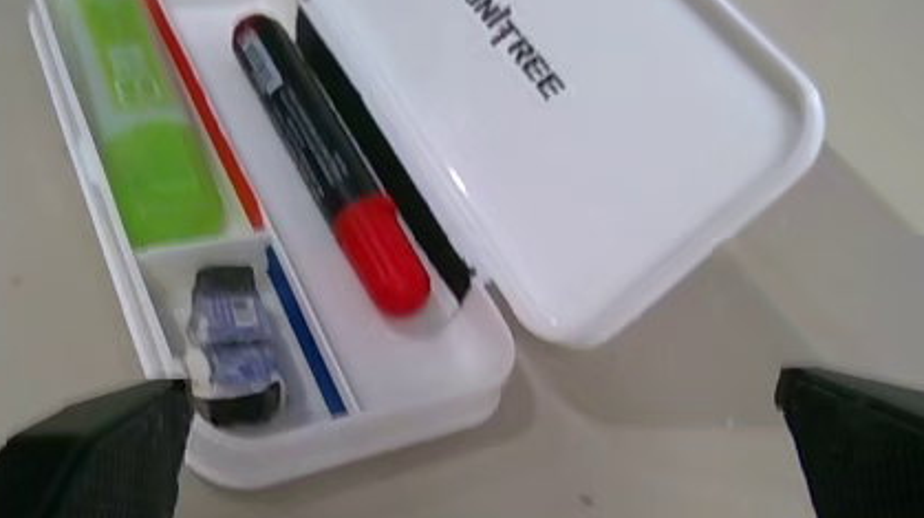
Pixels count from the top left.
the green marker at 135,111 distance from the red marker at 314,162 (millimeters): 53
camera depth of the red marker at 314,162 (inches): 10.1
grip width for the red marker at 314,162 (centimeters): 1.9
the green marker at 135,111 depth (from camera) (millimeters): 252
